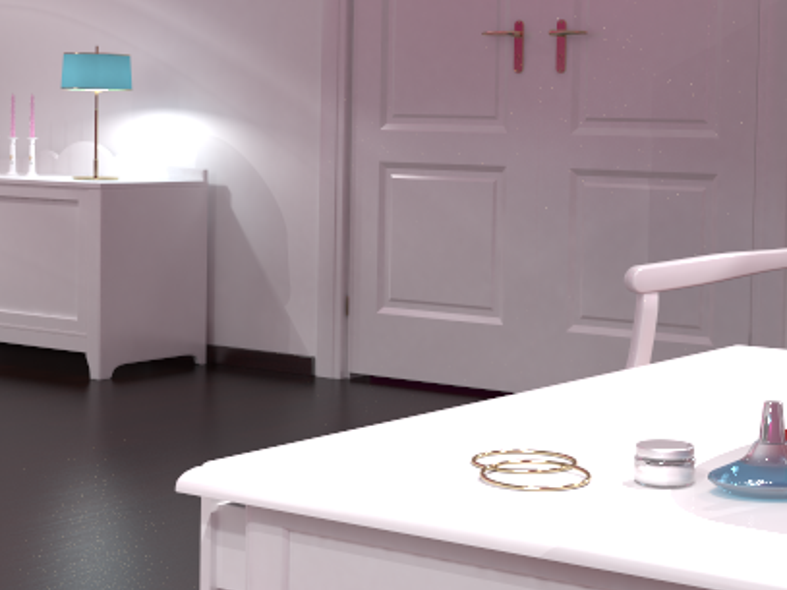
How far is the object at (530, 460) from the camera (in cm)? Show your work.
Opposite edges: (471, 460), (576, 460)
Actual span ≈ 7.2 cm
Span in the image = 576 − 471 = 105 px
Focal length ≈ 1710 px
Depth = focal length × actual span ÷ span in the image = 1710 × 7.2 ÷ 105 = 117.3 cm
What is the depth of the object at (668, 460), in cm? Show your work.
Opposite edges: (635, 462), (694, 462)
Actual span ≈ 3.9 cm
Span in the image = 694 − 635 = 59 px
Depth = focal length × actual span ÷ span in the image = 1710 × 3.9 ÷ 59 = 113.0 cm
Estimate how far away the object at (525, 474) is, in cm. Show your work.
Opposite edges: (480, 472), (589, 472)
Actual span ≈ 7.1 cm
Span in the image = 589 − 480 = 109 px
Depth = focal length × actual span ÷ span in the image = 1710 × 7.1 ÷ 109 = 111.4 cm
